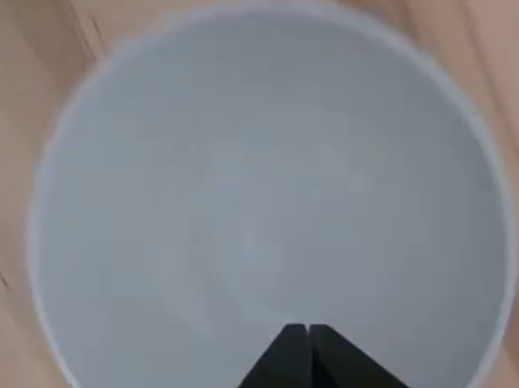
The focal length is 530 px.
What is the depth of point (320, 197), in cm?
23.1
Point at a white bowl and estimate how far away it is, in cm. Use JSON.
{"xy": [270, 182], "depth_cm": 23.3}
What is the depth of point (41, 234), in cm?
17.2
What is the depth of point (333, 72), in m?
0.170
